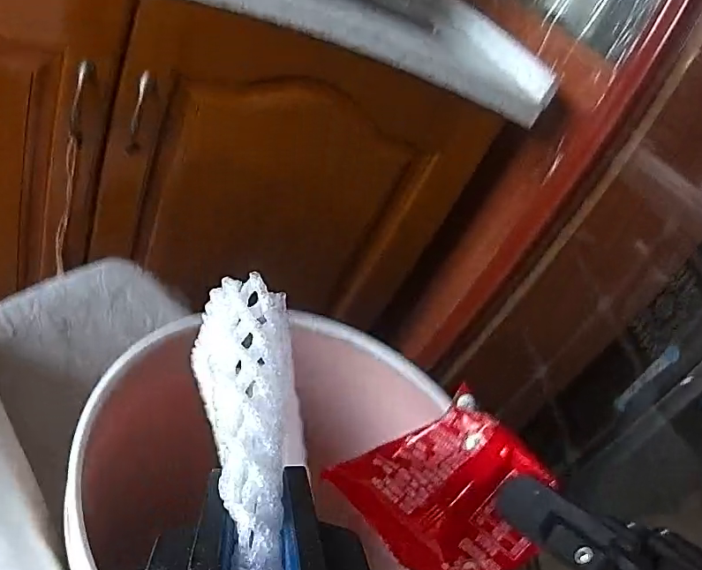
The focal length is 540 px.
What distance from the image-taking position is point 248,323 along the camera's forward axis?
123 millimetres

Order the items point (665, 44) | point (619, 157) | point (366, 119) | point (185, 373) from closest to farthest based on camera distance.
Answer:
point (185, 373), point (665, 44), point (619, 157), point (366, 119)

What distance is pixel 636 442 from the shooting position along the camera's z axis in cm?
104.4

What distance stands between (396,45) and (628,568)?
1.737 ft

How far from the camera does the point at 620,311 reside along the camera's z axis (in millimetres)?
517

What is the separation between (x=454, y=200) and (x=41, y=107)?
528 millimetres

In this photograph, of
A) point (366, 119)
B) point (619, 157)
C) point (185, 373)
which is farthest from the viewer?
point (366, 119)

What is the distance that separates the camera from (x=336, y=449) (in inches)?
12.68

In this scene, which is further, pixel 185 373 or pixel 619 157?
pixel 619 157

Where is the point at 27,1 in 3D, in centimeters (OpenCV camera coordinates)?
(-31.8, -31.3, 44.4)

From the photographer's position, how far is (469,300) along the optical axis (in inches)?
28.74

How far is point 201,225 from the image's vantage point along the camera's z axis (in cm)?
69.4

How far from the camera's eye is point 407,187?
2.288ft

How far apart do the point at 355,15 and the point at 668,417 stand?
0.97 meters

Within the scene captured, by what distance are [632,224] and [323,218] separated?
0.39 metres

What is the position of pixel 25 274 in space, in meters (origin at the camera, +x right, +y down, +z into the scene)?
(-0.467, -0.025, 0.691)

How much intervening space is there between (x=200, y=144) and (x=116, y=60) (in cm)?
14.3

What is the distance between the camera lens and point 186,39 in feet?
1.71

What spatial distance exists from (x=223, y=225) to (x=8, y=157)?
29.5cm

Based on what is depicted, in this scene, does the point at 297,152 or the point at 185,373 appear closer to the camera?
the point at 185,373

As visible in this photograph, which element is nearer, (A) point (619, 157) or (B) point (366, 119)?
(A) point (619, 157)

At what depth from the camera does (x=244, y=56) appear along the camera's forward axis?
547 millimetres

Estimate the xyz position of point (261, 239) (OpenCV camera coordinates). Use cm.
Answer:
(-11.8, -6.2, 72.3)
